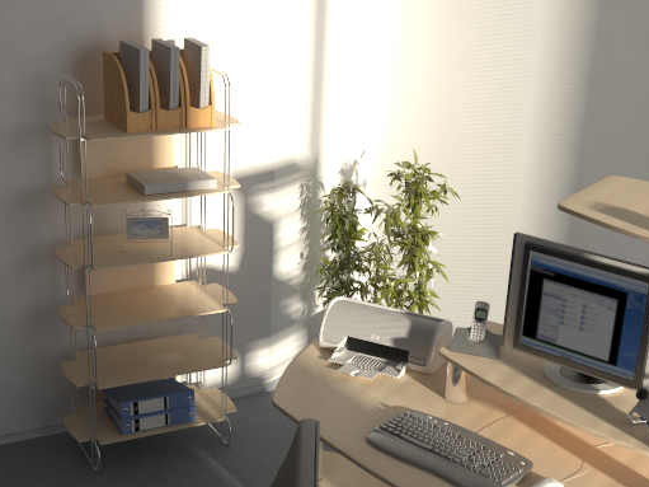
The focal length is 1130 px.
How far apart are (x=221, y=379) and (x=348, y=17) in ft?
5.71

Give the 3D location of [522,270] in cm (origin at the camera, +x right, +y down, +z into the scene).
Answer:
(60, 8, 345)

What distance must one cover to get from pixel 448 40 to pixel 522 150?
0.61 metres

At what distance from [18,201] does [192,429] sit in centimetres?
125

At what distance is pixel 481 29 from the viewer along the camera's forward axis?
5.09 metres

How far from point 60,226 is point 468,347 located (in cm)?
182

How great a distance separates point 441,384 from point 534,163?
1684mm

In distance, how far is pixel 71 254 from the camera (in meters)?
4.34

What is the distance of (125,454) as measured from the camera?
4.64 meters

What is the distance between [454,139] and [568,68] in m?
0.65

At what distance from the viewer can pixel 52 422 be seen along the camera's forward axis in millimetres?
4782

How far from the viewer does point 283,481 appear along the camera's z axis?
2.73 m

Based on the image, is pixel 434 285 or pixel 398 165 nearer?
pixel 398 165

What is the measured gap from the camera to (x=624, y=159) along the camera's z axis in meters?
4.87

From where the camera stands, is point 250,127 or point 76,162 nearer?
point 76,162

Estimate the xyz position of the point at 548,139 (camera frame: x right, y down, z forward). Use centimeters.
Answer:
(98, -46, 504)

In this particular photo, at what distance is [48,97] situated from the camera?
4348 mm

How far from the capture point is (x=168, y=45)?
166 inches

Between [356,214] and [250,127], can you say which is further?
[356,214]

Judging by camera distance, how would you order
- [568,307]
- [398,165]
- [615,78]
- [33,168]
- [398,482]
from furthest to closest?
[398,165] > [615,78] > [33,168] > [568,307] > [398,482]

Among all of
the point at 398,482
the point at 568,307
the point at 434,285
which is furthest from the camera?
the point at 434,285

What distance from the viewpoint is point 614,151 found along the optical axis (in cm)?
489

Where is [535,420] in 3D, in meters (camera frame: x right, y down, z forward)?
(0.66, 0.55, 3.54)
